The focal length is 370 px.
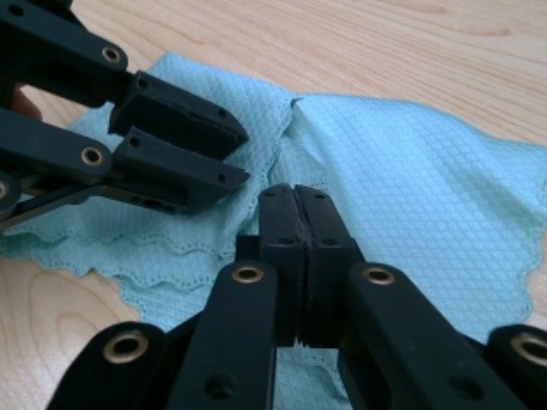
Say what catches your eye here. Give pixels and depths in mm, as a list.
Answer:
- cloth (429, 180): 131 mm

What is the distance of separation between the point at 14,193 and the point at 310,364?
8.1 cm

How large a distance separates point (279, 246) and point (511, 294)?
78 millimetres

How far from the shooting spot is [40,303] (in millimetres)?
126

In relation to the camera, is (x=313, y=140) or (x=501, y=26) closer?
(x=313, y=140)

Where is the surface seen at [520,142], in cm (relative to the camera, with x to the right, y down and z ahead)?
(8.9, -2.2, 13.6)

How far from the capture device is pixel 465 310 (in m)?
0.100

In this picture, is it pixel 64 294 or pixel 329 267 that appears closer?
pixel 329 267

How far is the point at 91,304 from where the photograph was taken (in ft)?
0.408

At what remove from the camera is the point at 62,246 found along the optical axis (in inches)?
5.39

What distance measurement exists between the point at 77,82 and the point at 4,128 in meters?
0.035

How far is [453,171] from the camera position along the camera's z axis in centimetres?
12.9

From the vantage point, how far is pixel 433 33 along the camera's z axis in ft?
0.610

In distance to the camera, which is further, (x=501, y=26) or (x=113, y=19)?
(x=113, y=19)

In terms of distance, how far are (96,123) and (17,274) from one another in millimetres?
68

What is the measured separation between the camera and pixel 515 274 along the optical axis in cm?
11.5

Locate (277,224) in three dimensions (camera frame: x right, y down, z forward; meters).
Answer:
(0.001, 0.004, 0.081)

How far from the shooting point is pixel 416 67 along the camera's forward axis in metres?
0.174
